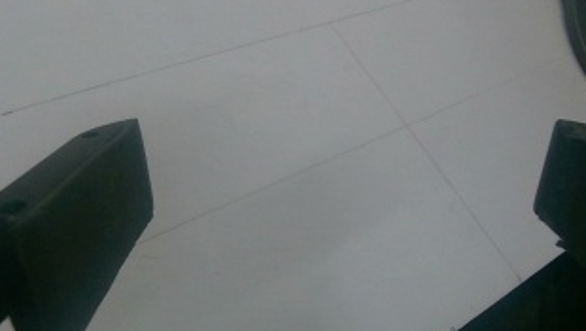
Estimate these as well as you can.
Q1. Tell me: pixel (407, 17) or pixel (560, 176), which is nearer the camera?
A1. Pixel (560, 176) is the nearer one.

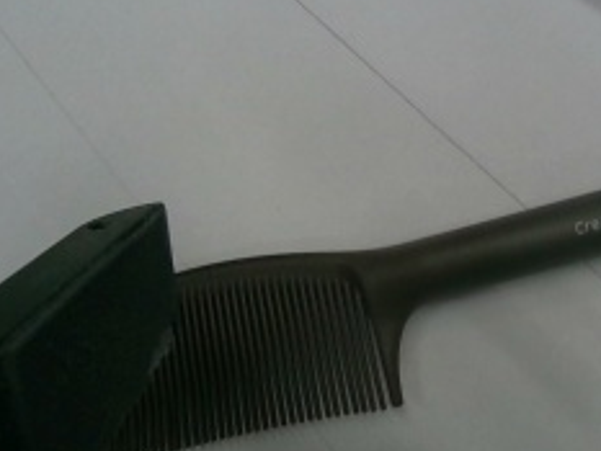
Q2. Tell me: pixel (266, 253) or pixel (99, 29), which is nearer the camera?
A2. Pixel (266, 253) is the nearer one.

